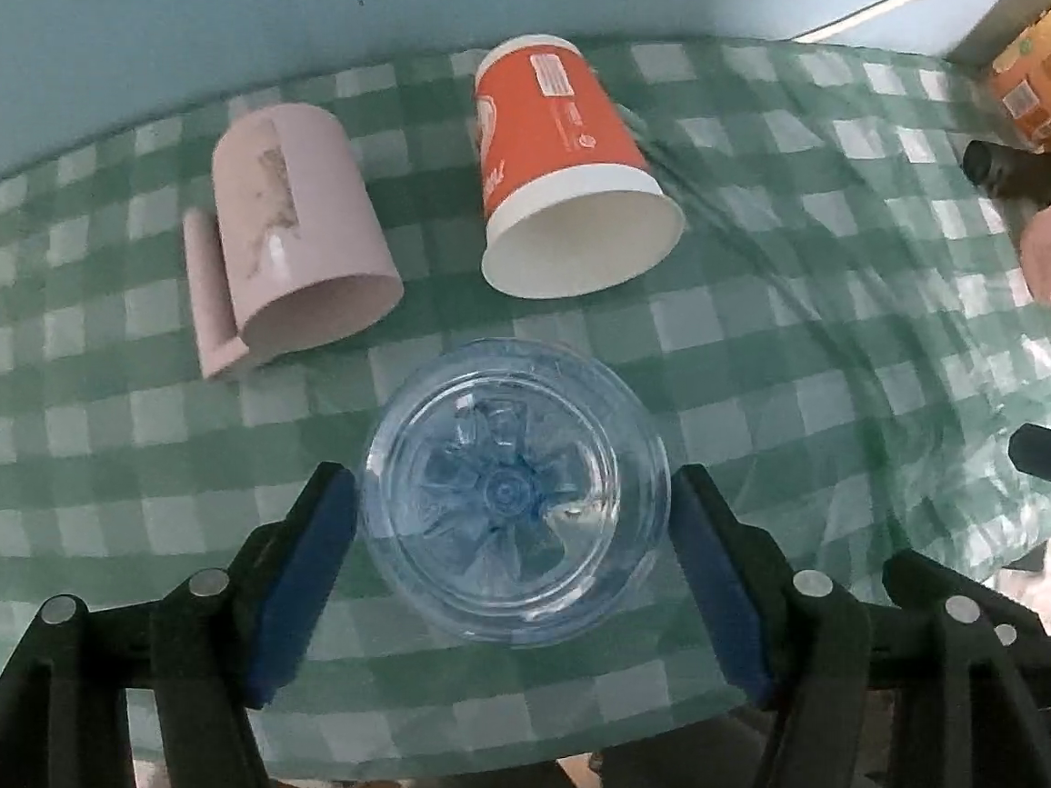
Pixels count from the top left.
| the orange paper cup near (x=538, y=153) width estimate (mm) | 69 |
| the pink mug near (x=295, y=267) → the green checked cloth near (x=841, y=337) length (mm) | 281 |
| the green checked cloth near (x=841, y=337) distance from lens (mm) | 276 |
| the orange paper cup near (x=538, y=153) z-depth (mm) | 212 |
